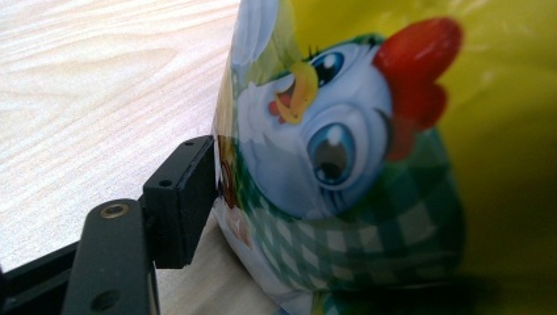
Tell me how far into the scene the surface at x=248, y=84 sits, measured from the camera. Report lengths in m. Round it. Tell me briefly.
The depth of the surface at x=248, y=84 is 0.07m.
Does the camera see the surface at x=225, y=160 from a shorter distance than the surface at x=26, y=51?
yes
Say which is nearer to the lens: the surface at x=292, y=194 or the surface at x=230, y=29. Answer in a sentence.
Of the surface at x=292, y=194 and the surface at x=230, y=29, the shallower in depth is the surface at x=292, y=194.
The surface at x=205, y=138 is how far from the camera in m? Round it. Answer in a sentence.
The z-distance from the camera to the surface at x=205, y=138 is 0.10m.
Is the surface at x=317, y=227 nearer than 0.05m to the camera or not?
no
